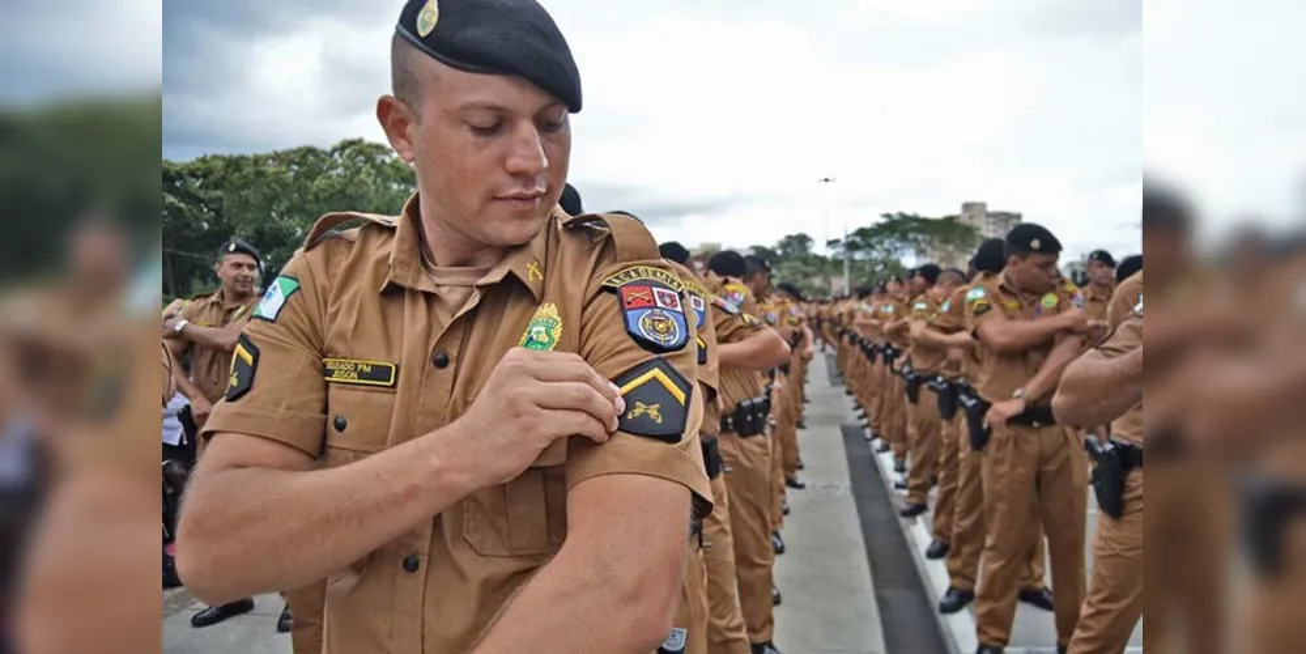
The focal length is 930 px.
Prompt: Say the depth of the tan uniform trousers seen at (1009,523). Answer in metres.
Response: 4.23 metres.

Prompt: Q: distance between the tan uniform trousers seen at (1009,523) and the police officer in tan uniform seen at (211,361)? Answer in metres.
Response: 4.08 metres.

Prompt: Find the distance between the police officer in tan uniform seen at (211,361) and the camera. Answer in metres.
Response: 4.91 metres.

